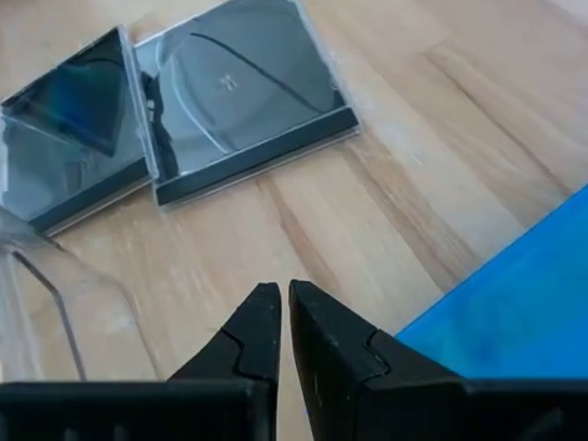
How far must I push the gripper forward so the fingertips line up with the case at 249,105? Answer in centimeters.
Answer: 16.7cm
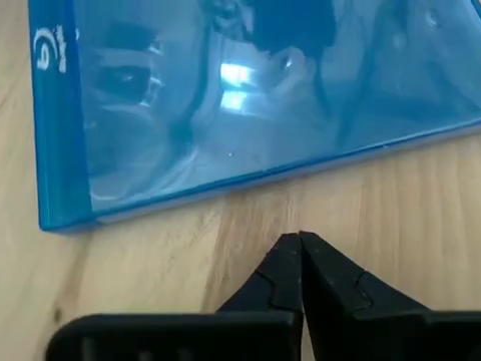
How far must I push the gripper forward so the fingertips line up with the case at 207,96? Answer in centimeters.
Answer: 2.7cm
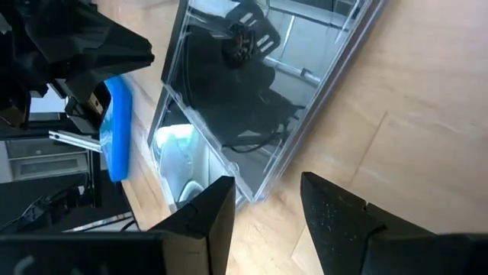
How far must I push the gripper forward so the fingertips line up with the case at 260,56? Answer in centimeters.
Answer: 5.0cm
